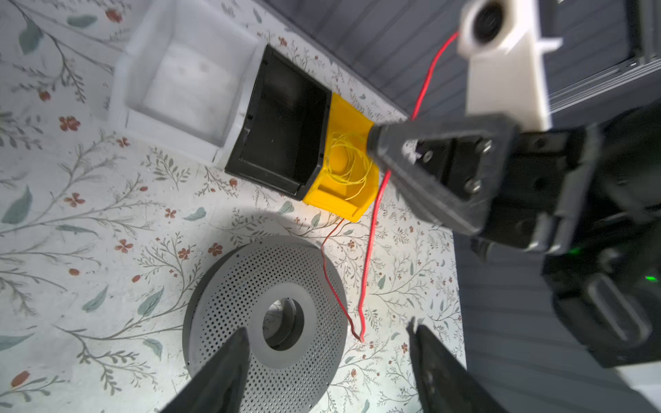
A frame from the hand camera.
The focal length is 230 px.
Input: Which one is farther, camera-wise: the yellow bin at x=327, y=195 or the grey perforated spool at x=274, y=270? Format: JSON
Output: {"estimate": "yellow bin"}
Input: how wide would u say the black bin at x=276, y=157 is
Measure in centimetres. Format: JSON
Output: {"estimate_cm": 12.0}
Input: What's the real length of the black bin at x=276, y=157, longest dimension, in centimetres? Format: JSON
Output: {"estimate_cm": 18.1}
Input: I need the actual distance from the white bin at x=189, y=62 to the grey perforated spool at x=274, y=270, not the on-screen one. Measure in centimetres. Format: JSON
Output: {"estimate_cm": 30.7}
